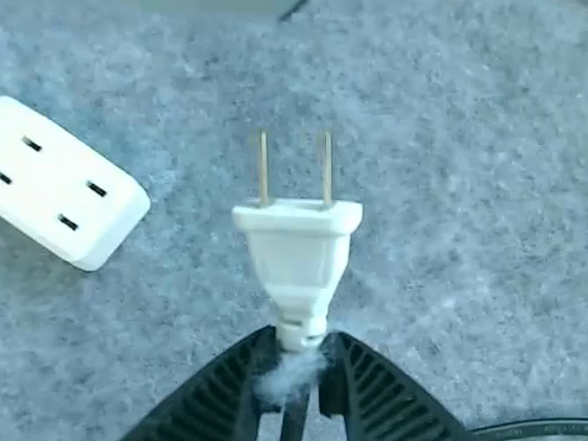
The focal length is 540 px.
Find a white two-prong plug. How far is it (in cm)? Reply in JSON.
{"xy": [296, 241], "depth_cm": 10.4}
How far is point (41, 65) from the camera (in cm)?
17.2
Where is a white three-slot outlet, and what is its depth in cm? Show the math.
Position in the image: (50, 182)
Edges: (9, 222), (71, 134)
Size in pixels = √((71 − 9)² + (222 − 134)²) = 108 px
True size ≈ 2.9 cm
Depth = focal length × true size / size in pixels = 540 × 2.9 / 108 = 14.5 cm
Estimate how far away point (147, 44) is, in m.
0.18
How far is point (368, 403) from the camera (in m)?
0.10
